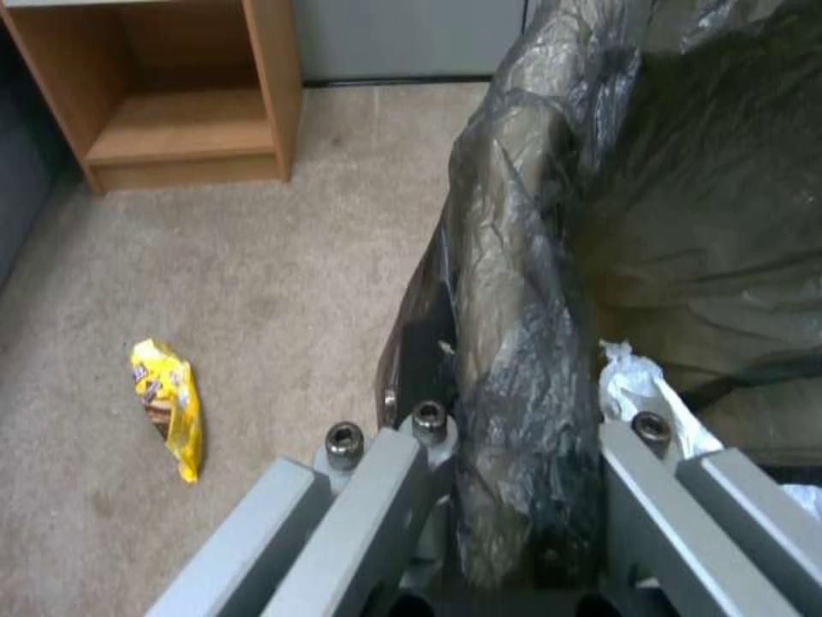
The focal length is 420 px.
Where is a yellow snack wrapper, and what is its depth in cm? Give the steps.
Location: (163, 378)
Endpoints: (149, 416), (199, 403)
Size in the image = sqrt((199 - 149)**2 + (416 - 403)**2) = 52 px
Physical size ~ 7.2 cm
Depth = focal length * physical size / size in the image = 420 * 7.2 / 52 = 58.2 cm
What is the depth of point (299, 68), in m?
1.024
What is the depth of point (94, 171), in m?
0.838
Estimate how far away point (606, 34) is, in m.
0.136
